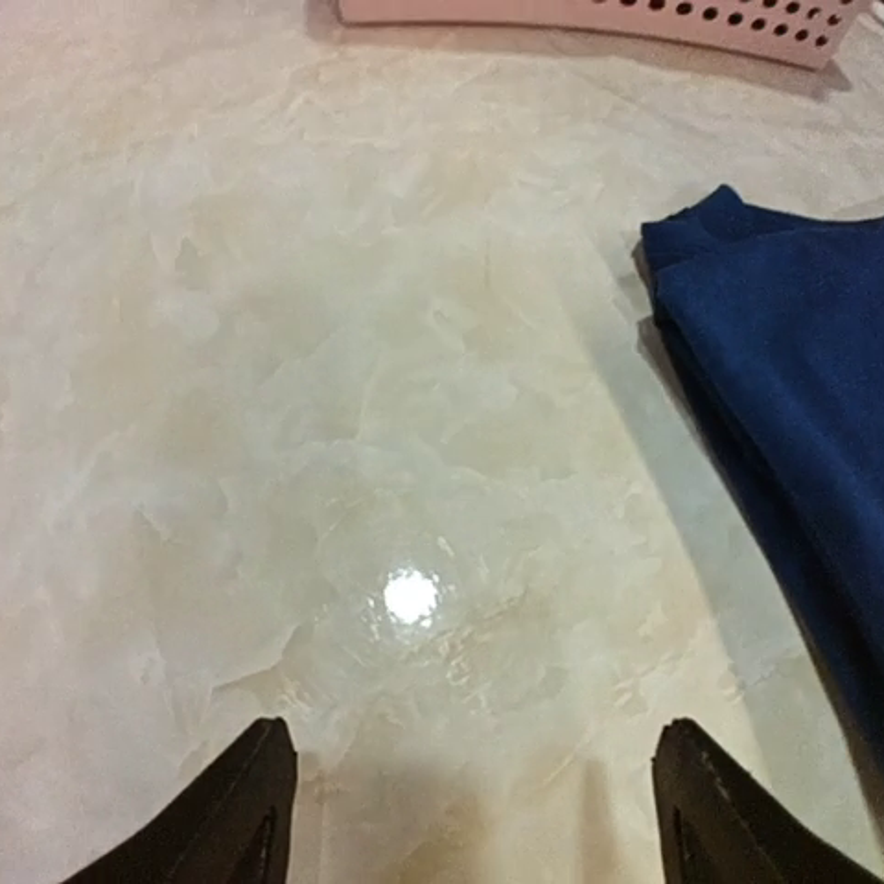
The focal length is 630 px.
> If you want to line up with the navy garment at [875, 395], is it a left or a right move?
Right
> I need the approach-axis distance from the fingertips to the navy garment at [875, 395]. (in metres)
About 0.093 metres
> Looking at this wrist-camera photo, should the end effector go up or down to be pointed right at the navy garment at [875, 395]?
Up
